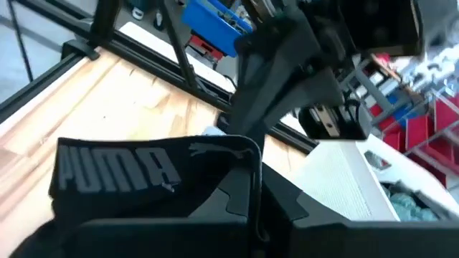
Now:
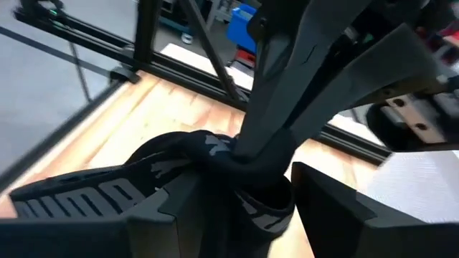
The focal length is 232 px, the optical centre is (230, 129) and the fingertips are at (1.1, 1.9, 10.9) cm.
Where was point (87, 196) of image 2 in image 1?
[122, 156]
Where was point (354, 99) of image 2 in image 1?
[299, 105]
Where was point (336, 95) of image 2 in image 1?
[291, 101]
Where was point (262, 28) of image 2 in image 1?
[246, 47]
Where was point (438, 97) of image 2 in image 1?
[340, 108]
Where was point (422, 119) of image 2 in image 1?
[330, 120]
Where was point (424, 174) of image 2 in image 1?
[337, 161]
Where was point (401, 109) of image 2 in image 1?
[320, 112]
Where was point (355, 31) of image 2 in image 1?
[305, 61]
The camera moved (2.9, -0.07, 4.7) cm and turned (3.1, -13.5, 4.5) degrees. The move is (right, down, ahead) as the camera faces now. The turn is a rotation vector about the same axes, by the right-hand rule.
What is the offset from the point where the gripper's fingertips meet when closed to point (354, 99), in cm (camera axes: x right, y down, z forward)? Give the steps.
Match in image 1: (299, 105)
Lens distortion: small
With the camera's turn undone = (299, 105) rotated by (-3.1, 13.5, -4.5) degrees = (362, 108)
Parallax in y = 108 − 99 = 9 px, too small to triangulate
Depth by eye ≈ 9.4 cm
Right of the camera = (x − centre x) × depth / focal length = (354 − 230) × 9.4 / 232 = 5.0 cm
Down from the camera = (y − centre y) × depth / focal length = (99 − 129) × 9.4 / 232 = -1.2 cm
From the fingertips = (right, down, depth) − fingertips = (5.0, -1.2, 9.4) − (1.1, 1.9, 10.9) = (3.9, -3.1, -1.5) cm
Would closing now pinch that exact spot? no
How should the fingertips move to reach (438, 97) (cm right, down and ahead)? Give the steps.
Match in image 1: (340, 108)
Lens distortion: small, but the parallax is too slight for a reliable depth
Depth by eye ≈ 12.2 cm
Right of the camera ≈ 11.1 cm
Down from the camera ≈ -1.8 cm
From the fingertips = (right, down, depth) − fingertips = (11.1, -1.8, 12.2) − (1.1, 1.9, 10.9) = (10.0, -3.7, 1.3) cm
Would closing now pinch that exact spot? no
